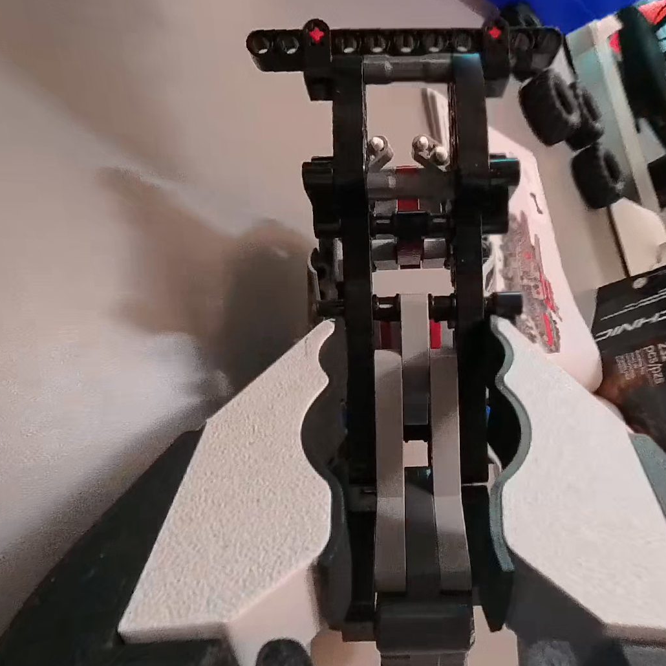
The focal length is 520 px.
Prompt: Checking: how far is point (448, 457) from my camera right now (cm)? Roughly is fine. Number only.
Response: 14

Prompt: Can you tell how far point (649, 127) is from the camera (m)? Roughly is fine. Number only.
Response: 2.13

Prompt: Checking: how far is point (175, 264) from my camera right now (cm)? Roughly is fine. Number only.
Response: 19

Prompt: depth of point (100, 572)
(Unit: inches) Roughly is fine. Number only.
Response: 3

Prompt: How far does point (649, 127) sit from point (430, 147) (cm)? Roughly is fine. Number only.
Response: 255

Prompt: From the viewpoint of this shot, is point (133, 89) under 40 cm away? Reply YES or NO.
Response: YES.

